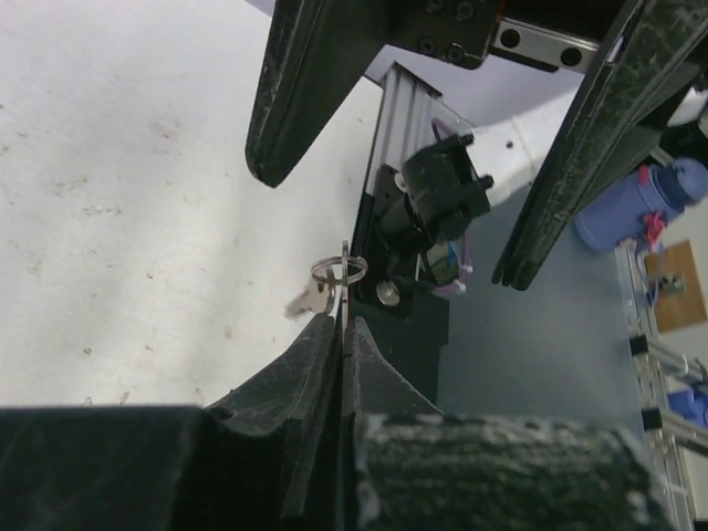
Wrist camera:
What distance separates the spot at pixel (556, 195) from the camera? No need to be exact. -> 10 cm.
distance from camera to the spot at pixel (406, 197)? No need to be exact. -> 51 cm.
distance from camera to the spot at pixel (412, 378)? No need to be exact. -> 50 cm.
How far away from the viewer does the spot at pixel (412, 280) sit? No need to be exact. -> 55 cm.
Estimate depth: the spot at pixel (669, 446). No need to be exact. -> 68 cm.
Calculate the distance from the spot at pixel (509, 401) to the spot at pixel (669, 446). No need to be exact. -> 31 cm.
